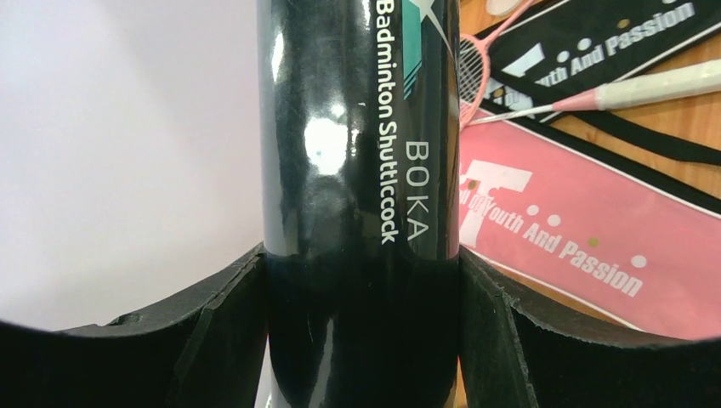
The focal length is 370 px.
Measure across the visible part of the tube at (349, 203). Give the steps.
Real size ≈ 5.9 cm
Edge pixels: (264, 204), (458, 203)
Size in the image = √((458 − 264)² + (204 − 203)²) = 194 px
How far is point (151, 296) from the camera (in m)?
0.608
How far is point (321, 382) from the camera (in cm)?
10.4
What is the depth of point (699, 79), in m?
0.301
